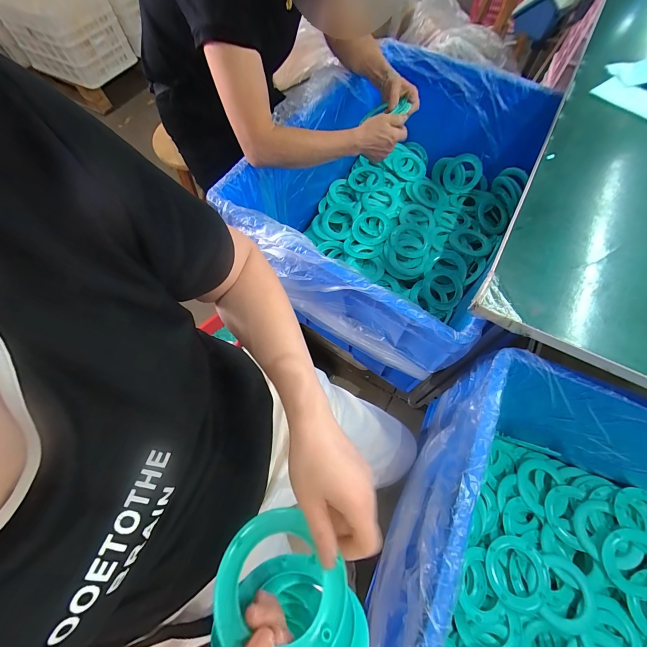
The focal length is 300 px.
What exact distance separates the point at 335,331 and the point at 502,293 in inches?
12.71

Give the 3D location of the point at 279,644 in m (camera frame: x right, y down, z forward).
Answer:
(-0.033, 0.242, 0.228)

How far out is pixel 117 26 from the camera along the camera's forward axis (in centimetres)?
150.6

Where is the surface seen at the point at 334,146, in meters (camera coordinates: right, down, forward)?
(0.022, -0.346, 0.593)

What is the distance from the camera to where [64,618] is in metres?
0.160

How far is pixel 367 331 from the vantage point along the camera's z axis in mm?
597

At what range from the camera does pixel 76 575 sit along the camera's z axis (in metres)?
0.165

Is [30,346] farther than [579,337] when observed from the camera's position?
No

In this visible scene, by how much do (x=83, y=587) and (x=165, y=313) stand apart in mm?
159

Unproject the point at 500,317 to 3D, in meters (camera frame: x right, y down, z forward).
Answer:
(0.227, -0.007, 0.388)

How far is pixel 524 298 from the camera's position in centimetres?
39.9

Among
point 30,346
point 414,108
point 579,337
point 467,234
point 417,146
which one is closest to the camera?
point 30,346

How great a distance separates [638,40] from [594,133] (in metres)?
1.944

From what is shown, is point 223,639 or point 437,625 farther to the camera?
point 437,625

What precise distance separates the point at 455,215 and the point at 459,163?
159 mm

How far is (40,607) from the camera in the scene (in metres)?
0.153

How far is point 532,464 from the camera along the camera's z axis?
653mm

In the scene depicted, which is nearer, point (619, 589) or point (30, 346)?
point (30, 346)

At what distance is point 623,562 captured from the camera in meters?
0.543

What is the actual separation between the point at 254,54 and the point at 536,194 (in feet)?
1.642

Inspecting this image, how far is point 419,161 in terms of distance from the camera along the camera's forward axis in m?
0.935

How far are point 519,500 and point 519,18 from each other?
4.784 ft

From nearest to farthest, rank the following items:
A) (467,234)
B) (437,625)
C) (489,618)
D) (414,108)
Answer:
(437,625), (489,618), (414,108), (467,234)
